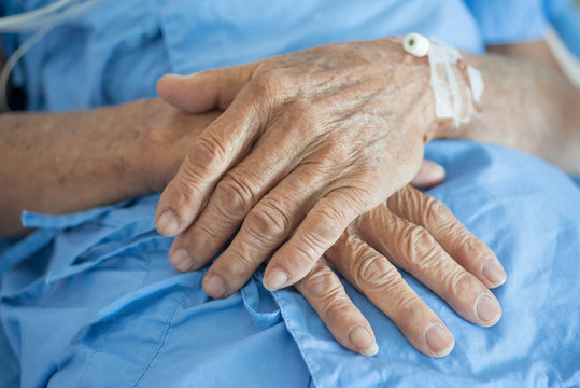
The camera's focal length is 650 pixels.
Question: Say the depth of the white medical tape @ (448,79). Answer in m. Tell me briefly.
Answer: 0.343 m from the camera.

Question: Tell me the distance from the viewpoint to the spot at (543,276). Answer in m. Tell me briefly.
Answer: I'd say 0.292 m.

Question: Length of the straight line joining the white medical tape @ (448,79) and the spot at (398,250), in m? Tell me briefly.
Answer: It's about 0.107 m.

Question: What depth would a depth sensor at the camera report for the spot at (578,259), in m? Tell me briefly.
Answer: 0.298 m or so.

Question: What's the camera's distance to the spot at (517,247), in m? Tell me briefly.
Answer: Its depth is about 0.296 m.

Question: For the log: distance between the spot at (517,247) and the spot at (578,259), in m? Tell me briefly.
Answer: Close to 0.030 m.

